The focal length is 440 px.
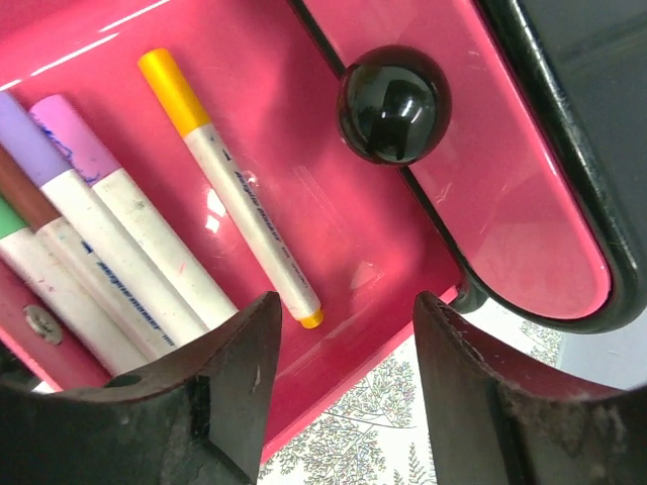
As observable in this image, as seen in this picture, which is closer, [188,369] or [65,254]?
[188,369]

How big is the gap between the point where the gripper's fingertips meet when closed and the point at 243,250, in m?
0.06

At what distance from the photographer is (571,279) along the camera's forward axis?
0.12 metres

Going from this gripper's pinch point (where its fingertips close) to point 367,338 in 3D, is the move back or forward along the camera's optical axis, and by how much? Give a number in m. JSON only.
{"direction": "forward", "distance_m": 0.038}

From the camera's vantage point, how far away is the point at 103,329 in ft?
0.53

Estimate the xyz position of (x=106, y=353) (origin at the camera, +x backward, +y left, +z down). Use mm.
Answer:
(-162, 79, 40)

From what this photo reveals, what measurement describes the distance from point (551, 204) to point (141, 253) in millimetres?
139

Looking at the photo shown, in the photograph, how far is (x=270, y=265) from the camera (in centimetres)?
18.1

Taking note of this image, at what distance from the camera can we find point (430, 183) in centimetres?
14.3

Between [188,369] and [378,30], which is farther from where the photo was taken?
[378,30]

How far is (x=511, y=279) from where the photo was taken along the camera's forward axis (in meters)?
0.14

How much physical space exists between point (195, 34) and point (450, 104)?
0.11 metres

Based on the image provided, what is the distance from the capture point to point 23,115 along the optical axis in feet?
0.49

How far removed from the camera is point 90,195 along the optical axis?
0.515 feet

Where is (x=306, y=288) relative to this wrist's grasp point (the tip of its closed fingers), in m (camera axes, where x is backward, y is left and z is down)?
(-0.040, 0.015, 0.000)

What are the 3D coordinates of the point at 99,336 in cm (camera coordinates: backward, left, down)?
(-16.2, 8.1, 3.4)

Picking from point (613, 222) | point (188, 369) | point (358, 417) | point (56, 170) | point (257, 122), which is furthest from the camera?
point (358, 417)

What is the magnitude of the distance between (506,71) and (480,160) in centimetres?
2.6

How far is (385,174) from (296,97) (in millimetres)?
52

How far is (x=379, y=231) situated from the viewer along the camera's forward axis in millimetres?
204

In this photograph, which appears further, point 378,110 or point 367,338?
point 367,338

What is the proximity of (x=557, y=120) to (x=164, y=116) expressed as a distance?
0.453 ft

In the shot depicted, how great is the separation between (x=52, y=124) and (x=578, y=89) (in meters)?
0.16

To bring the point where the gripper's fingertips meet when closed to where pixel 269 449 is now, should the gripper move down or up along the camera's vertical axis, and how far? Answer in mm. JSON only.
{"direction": "down", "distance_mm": 57}

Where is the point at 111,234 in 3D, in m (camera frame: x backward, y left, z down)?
(-0.161, 0.076, -0.003)

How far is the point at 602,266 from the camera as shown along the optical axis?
0.372 ft

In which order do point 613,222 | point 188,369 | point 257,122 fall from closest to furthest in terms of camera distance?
point 188,369 → point 613,222 → point 257,122
